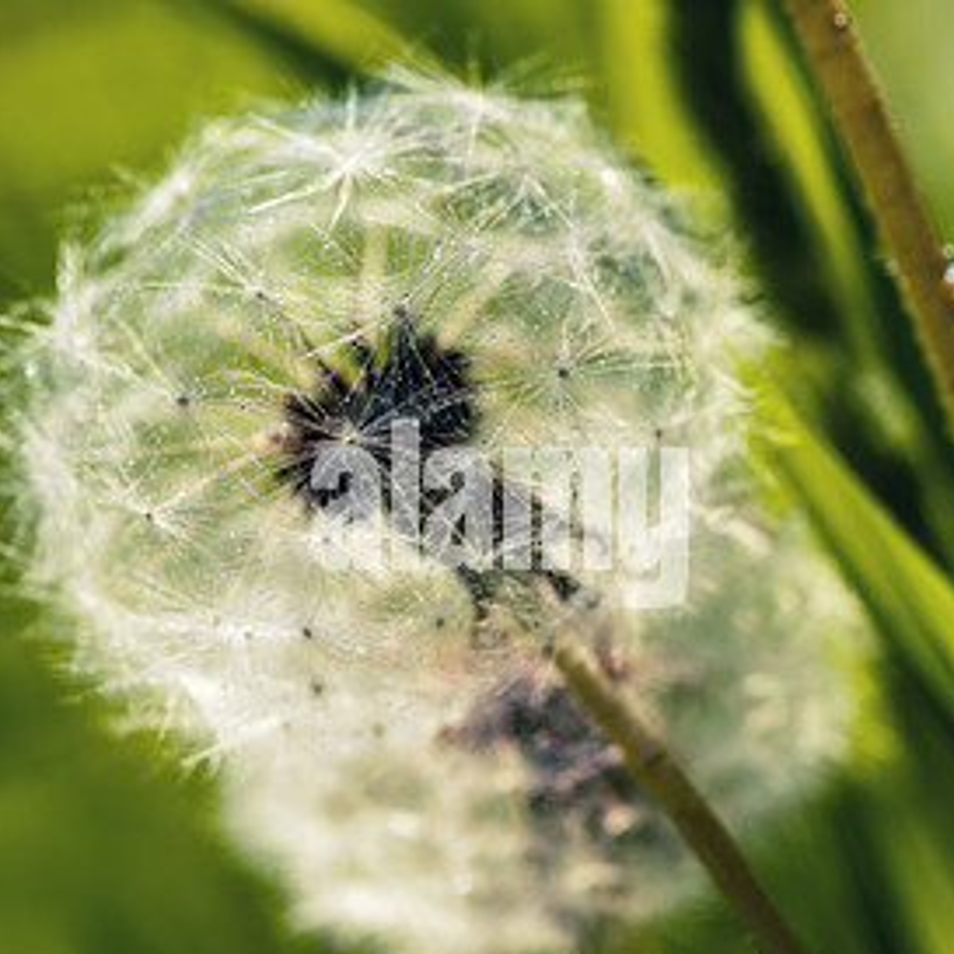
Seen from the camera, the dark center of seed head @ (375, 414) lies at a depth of 5 in.
